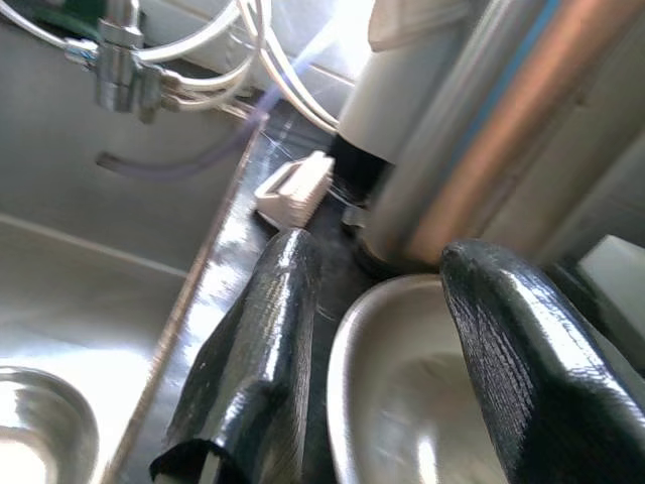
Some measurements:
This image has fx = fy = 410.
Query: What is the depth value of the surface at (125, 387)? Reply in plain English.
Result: Depth: 14.9 inches.
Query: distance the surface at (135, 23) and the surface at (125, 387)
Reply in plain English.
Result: The distance is about 12.3 inches.
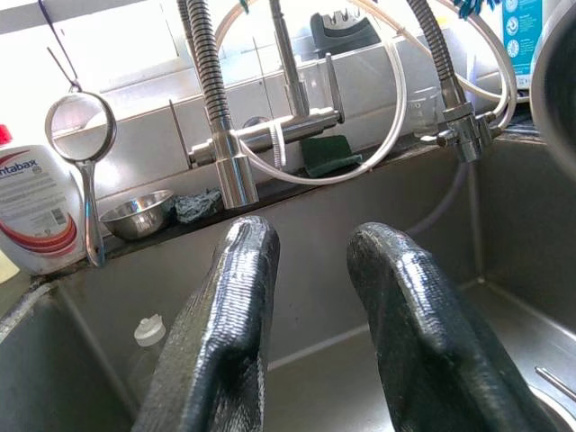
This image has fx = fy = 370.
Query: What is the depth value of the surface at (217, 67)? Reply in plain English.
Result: Depth: 9.1 inches.
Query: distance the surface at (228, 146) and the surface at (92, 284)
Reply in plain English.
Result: The distance is about 10.7 inches.
